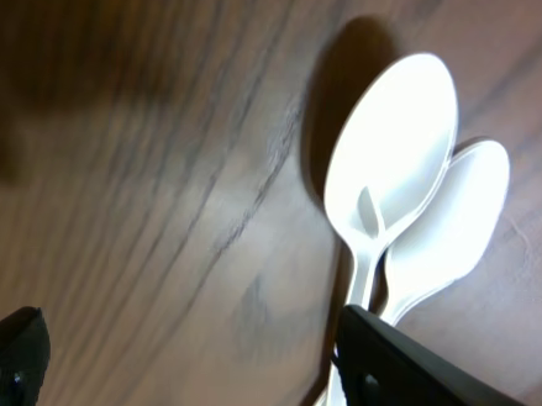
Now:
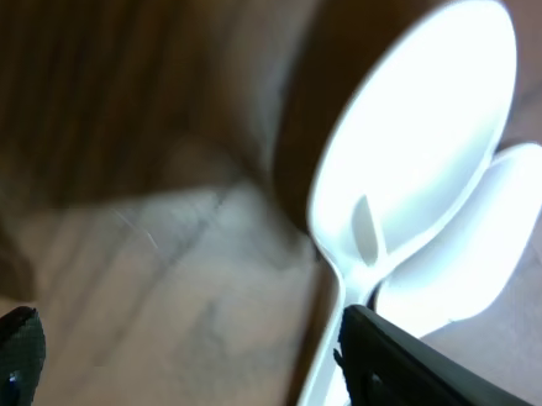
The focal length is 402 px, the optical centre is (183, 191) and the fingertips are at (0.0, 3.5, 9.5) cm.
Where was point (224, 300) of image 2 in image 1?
[266, 271]
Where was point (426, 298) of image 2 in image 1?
[425, 261]
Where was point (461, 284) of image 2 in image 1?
[448, 251]
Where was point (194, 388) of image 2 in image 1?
[246, 353]
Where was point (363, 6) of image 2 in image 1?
[350, 60]
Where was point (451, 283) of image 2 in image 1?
[440, 250]
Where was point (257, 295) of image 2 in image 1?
[291, 267]
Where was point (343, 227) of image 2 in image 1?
[352, 211]
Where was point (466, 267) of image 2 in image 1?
[450, 237]
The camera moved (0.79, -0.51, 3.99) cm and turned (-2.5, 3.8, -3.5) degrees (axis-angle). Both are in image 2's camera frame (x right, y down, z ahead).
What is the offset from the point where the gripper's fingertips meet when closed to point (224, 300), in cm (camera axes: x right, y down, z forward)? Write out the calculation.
Match in image 1: (266, 271)
Lens distortion: small
Without the rotation = (266, 271) rotated by (2.5, -3.8, 3.5) degrees = (234, 256)
Disparity in y = 256 - 300 = -44 px
Pixels from centre = 256 - 191 = 65 px
Depth = (focal length * move down - pixels from centre * move ahead) / disparity = (402 * (-0.51) - 65 * 3.99) / (-44) = (-205.02 - 259.35) / (-44) = -464.37 / (-44) = 10.6 cm
Right of the camera = (x - centre x) * depth / focal length = (224 - 183) * 10.6 / 402 = 1.1 cm
Down from the camera = (y - centre y) * depth / focal length = (300 - 191) * 10.6 / 402 = 2.9 cm
Offset = (right, down, depth) - fingertips = (1.1, 2.9, 10.6) - (0.0, 3.5, 9.5) = (1.1, -0.6, 1.1) cm
Would closing now pinch that exact spot? maybe
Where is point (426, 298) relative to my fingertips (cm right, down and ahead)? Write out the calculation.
Match in image 1: (425, 261)
Lens distortion: small
Without the rotation = (425, 261) rotated by (2.5, -3.8, 3.5) degrees = (385, 254)
Disparity in y = 254 - 298 = -44 px
Pixels from centre = 254 - 191 = 63 px
Depth = (focal length * move down - pixels from centre * move ahead) / disparity = (402 * (-0.51) - 63 * 3.99) / (-44) = (-205.02 - 251.37) / (-44) = -456.39 / (-44) = 10.4 cm
Right of the camera = (x - centre x) * depth / focal length = (426 - 183) * 10.4 / 402 = 6.3 cm
Down from the camera = (y - centre y) * depth / focal length = (298 - 191) * 10.4 / 402 = 2.8 cm
Offset = (right, down, depth) - fingertips = (6.3, 2.8, 10.4) - (0.0, 3.5, 9.5) = (6.3, -0.7, 0.9) cm
Would closing now pinch that exact spot? no
